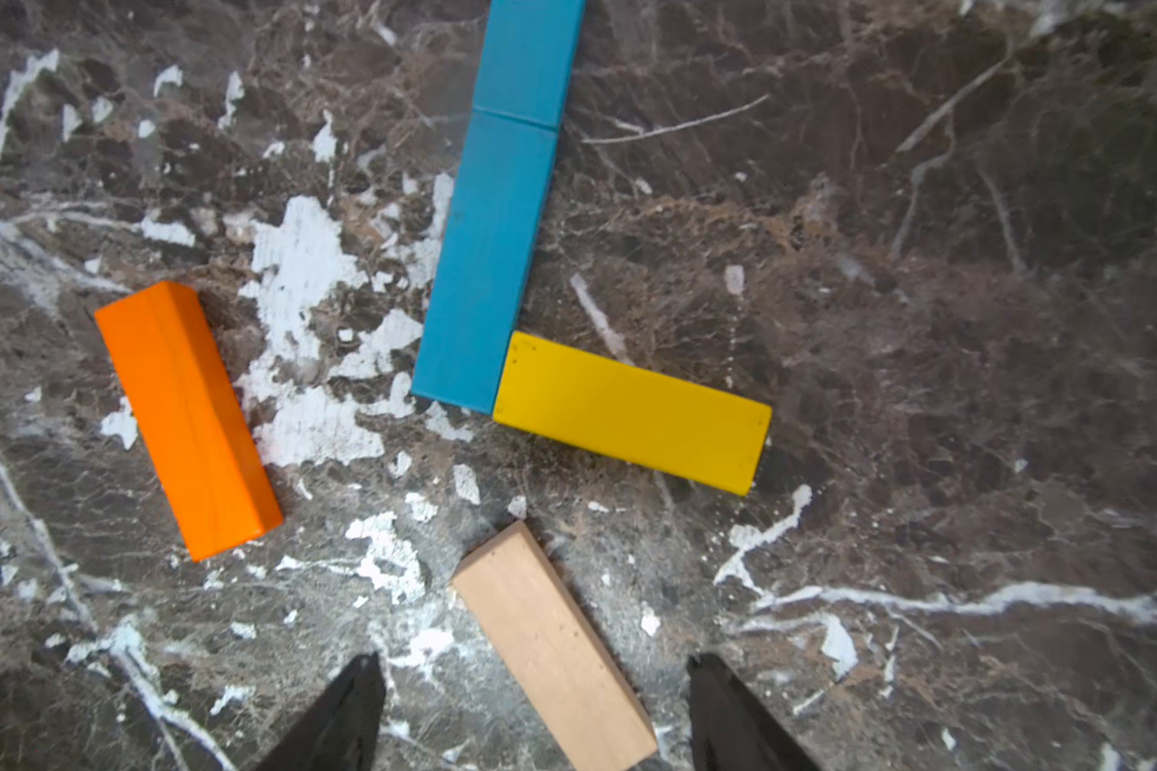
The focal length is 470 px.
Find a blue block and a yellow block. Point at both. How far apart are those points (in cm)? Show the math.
Blue block: at (506, 148), depth: about 15.2 cm
Yellow block: at (641, 417), depth: about 15.7 cm
Gap in the image plane: about 9.3 cm
Depth gap = 15.7 - 15.2 = 0.5 cm
Total distance = sqrt(gap in the image plane^2 + depth gap^2) = sqrt(9.3^2 + 0.5^2) = 9.3 cm
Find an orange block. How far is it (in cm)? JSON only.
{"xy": [156, 330], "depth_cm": 16.1}
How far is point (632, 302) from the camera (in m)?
0.17
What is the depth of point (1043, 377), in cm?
16.7
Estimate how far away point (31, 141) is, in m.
0.17
